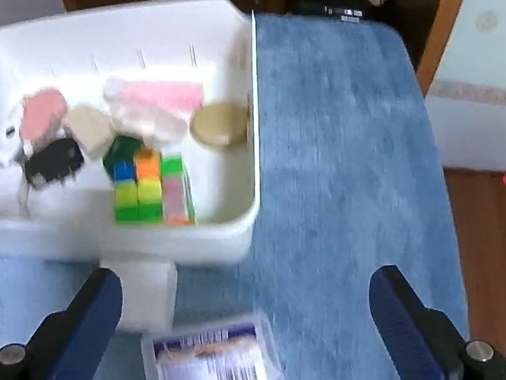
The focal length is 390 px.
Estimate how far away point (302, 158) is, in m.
0.348
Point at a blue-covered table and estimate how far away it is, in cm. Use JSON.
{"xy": [343, 113], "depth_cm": 37.5}
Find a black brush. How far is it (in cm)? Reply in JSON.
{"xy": [55, 164], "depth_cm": 32.9}
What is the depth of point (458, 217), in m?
1.012
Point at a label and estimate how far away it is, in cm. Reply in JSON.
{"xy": [213, 367], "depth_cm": 22.3}
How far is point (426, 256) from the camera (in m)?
0.290
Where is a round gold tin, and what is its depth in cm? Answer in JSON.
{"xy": [220, 123], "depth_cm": 35.5}
